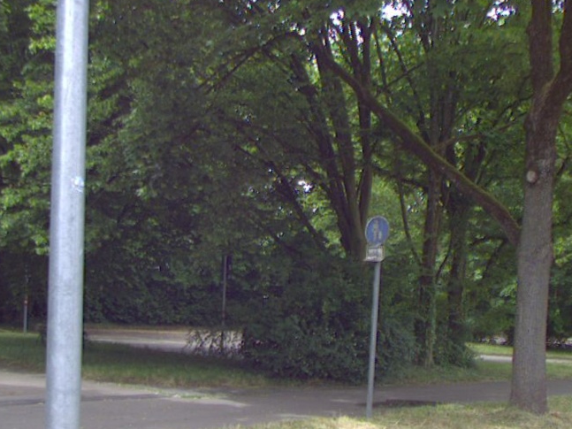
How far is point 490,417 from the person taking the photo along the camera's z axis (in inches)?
489

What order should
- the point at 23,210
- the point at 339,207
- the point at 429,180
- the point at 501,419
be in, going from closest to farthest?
1. the point at 501,419
2. the point at 23,210
3. the point at 339,207
4. the point at 429,180

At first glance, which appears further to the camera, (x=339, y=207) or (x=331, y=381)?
(x=339, y=207)

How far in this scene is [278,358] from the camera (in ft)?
61.3

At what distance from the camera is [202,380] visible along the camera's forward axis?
1725cm

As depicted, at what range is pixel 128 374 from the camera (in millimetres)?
17165

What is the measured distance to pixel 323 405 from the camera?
13648mm

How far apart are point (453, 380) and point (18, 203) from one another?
10838mm

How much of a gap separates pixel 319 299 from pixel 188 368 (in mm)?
3380

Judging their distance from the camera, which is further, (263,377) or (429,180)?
(429,180)

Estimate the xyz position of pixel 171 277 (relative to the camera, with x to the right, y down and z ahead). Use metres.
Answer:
(-6.31, 3.27, 47.64)

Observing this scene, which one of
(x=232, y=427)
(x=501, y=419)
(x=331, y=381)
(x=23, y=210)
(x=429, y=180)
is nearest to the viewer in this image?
(x=232, y=427)

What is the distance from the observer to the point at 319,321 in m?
19.6

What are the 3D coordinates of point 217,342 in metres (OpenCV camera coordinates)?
(-1.58, 2.84, 20.18)

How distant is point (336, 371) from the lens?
18826mm

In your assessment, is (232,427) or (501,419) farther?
(501,419)

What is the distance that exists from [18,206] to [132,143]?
22.2ft

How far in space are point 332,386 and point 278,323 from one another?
2.09 meters

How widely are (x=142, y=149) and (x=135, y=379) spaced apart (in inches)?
194

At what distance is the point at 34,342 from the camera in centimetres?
2477

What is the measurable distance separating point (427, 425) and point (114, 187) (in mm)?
11595

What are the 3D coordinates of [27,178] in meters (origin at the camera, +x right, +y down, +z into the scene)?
(-5.43, -0.77, 18.19)

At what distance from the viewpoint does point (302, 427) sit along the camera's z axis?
34.0 feet
